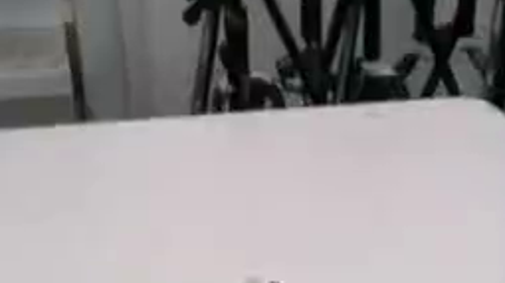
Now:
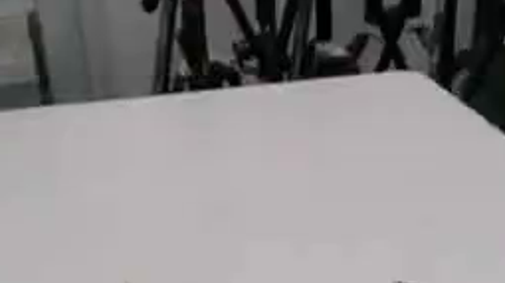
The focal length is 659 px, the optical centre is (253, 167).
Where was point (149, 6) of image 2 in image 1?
[191, 19]
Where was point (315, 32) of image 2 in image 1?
[362, 50]
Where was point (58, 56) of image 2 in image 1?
[96, 68]
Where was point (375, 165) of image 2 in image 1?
[435, 206]
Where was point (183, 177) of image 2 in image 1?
[219, 211]
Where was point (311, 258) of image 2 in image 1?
out of view
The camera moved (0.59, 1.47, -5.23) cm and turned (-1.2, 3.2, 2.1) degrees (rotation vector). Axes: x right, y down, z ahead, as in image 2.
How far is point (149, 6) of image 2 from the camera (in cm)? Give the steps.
Match in image 1: (191, 19)
Lens distortion: small
With the camera's turn undone = (191, 19) rotated by (1.2, -3.2, -2.1) degrees = (148, 6)
Shift in x = 148 - 149 = -1 px, too small to triangulate
Estimated depth: about 122.1 cm
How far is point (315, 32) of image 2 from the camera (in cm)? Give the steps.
Match in image 1: (362, 50)
Lens distortion: small
With the camera's turn undone = (362, 50) rotated by (1.2, -3.2, -2.1) degrees = (320, 33)
Shift in x = 320 - 315 = 5 px, too small to triangulate
Estimated depth: about 134.5 cm
